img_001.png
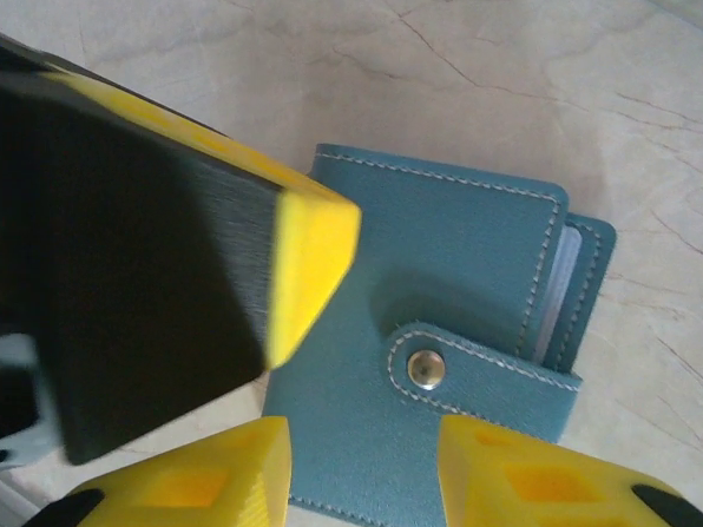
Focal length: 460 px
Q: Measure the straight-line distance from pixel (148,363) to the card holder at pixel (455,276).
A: Measured point to point, pixel (148,363) and the card holder at pixel (455,276) are 7.5 centimeters apart.
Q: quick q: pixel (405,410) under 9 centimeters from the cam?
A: no
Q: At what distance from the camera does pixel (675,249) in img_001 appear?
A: Pixel (675,249) in img_001 lies at roughly 11.8 centimeters from the camera.
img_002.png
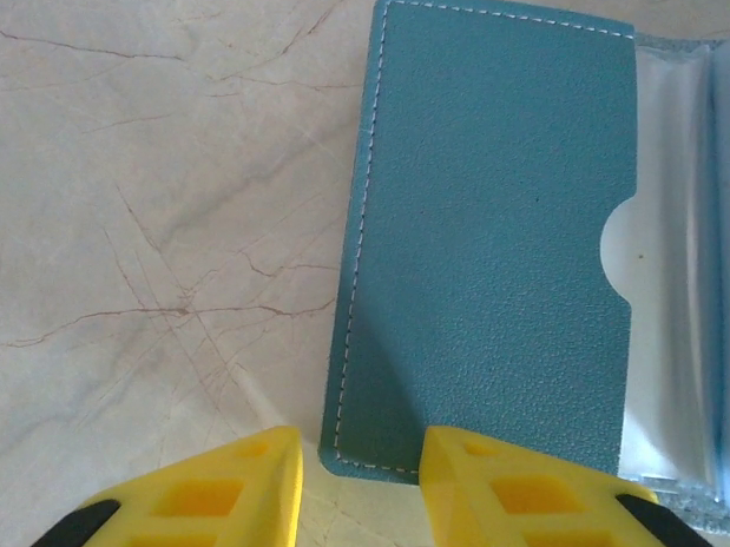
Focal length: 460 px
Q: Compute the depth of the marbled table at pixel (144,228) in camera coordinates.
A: In this image, the depth of the marbled table at pixel (144,228) is roughly 11.2 centimeters.
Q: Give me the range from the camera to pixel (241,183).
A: The depth of pixel (241,183) is 11.2 centimeters.
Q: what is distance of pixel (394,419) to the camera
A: Pixel (394,419) lies at roughly 8.9 centimeters from the camera.
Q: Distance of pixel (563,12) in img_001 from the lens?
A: The distance from the camera to pixel (563,12) in img_001 comes out to 12.2 centimeters.
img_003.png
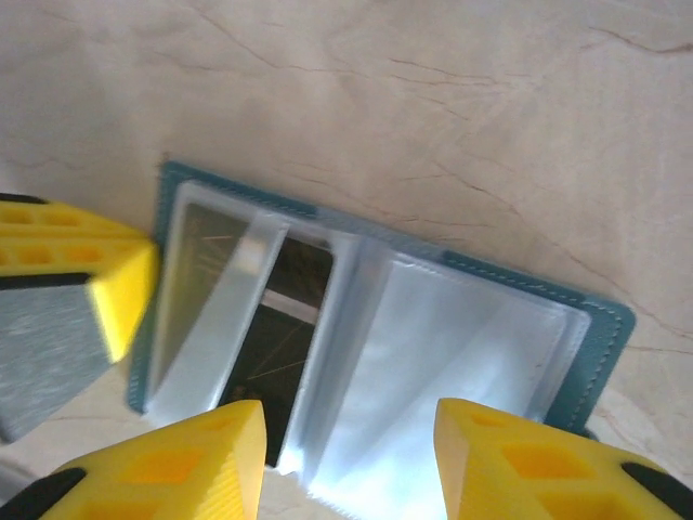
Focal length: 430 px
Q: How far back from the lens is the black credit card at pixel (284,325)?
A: The estimated depth of the black credit card at pixel (284,325) from the camera is 14.3 centimeters.
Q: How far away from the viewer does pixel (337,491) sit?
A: From where the picture was taken, pixel (337,491) is about 15.1 centimeters away.
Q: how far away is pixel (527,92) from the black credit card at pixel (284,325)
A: The distance from the black credit card at pixel (284,325) to pixel (527,92) is 10.2 centimeters.
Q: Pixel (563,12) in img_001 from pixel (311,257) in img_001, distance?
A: The actual distance between pixel (563,12) in img_001 and pixel (311,257) in img_001 is close to 9.8 centimeters.
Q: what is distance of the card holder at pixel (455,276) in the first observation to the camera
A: Along the camera's viewing axis, the card holder at pixel (455,276) in the first observation is 11.8 centimeters out.
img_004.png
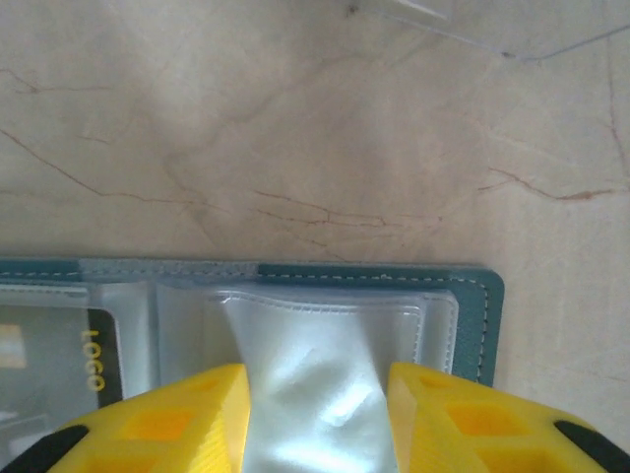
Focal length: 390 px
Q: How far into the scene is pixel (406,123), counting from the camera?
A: From the lens, pixel (406,123) is about 8.5 centimeters away.
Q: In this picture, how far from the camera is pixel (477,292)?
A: The distance from the camera to pixel (477,292) is 9.4 centimeters.
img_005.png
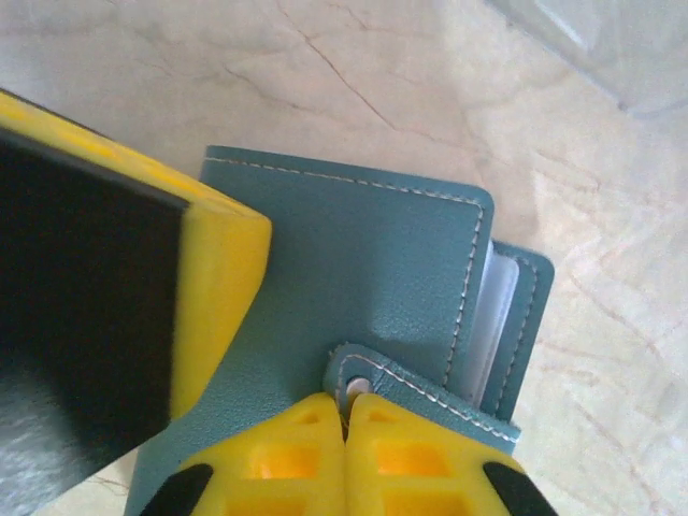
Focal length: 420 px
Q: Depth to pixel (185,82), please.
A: Measured from the camera, pixel (185,82) is 10.4 centimeters away.
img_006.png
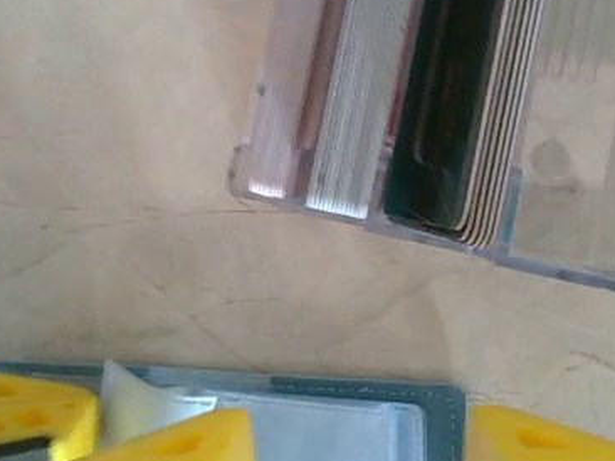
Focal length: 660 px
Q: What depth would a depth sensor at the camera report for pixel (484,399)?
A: The depth of pixel (484,399) is 18.7 centimeters.
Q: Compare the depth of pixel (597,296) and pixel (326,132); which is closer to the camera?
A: Of pixel (597,296) and pixel (326,132), the shallower in depth is pixel (326,132).
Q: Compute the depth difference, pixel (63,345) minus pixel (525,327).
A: Compared with pixel (525,327), pixel (63,345) is farther from the lens by 4.7 centimeters.
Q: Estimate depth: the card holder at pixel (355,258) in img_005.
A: The card holder at pixel (355,258) in img_005 appears at a camera distance of 9.4 centimeters.
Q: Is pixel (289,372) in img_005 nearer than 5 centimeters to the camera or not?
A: no
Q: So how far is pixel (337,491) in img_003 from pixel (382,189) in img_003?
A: Measured point to point, pixel (337,491) in img_003 and pixel (382,189) in img_003 are 10.7 centimeters apart.
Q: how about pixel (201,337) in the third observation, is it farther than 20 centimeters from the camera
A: no
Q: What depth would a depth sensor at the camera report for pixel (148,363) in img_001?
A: Relative to the camera, pixel (148,363) in img_001 sits at a depth of 7.3 centimeters.
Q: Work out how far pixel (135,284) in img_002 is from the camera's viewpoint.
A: Measured from the camera, pixel (135,284) in img_002 is 10.9 centimeters away.
